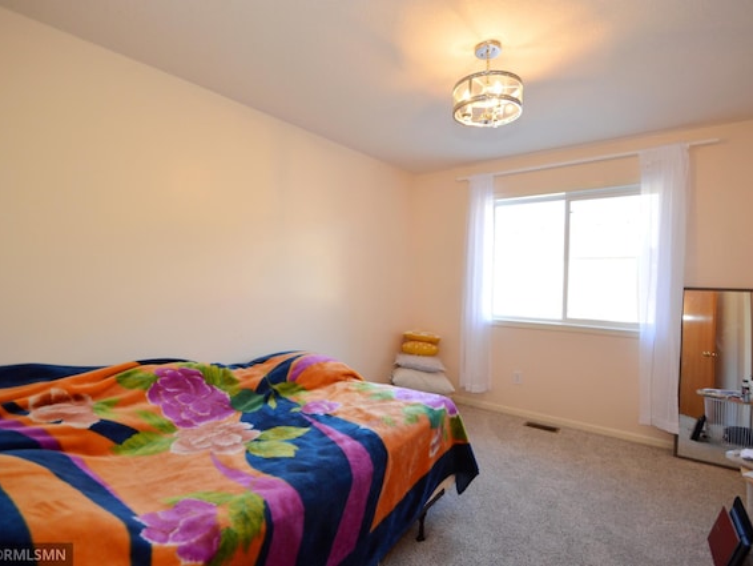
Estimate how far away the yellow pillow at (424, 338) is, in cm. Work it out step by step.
Edge pixels: (403, 333), (441, 339)
True size ≈ 41.3 cm
Size in the image = √((441 - 403)² + (339 - 333)²) = 38 px
Focal length ≈ 360 px
Depth = focal length × true size / size in the image = 360 × 41.3 / 38 = 391.3 cm
